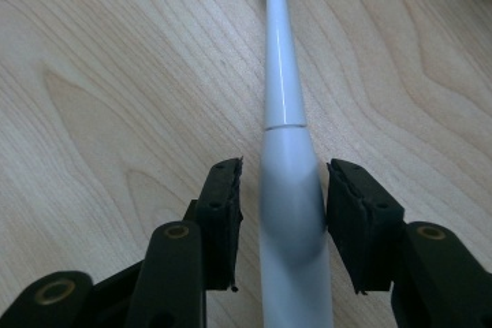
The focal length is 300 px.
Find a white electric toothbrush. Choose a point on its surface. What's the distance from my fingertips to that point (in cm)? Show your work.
Where the fingertips would meet: at (282, 181), depth ≈ 11.2 cm
White electric toothbrush: at (289, 205), depth ≈ 8.6 cm
Forward = object depth - fingertip depth = 8.6 - 11.2 = -2.6 cm
Right of the fingertips ≈ 0.0 cm
Down from the fingertips ≈ 0.6 cm
Total distance = sqrt(forward^2 + right^2 + down^2) = sqrt((-2.6)^2 + 0.0^2 + 0.6^2) = 2.7 cm
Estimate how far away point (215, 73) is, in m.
0.12
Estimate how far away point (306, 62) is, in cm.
12.0
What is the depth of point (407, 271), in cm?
6.5
